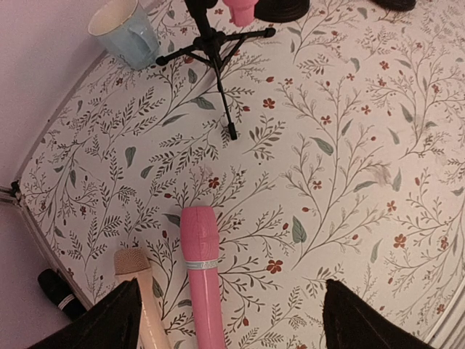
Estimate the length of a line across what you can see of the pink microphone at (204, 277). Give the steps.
Actual size ≈ 3.4 cm
Edge pixels: (188, 278), (219, 277)
Apparent size = √((219 − 188)² + (278 − 277)²) = 31 px
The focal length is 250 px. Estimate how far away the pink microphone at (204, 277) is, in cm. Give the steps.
Distance from the camera = focal length × actual size / apparent size = 250 × 3.4 / 31 = 27.4 cm
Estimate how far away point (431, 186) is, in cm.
25.7
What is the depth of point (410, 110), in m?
0.284
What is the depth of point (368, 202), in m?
0.271
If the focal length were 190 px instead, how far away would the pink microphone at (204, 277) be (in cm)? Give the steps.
Distance from the camera = focal length × actual size / apparent size = 190 × 3.4 / 31 = 20.8 cm
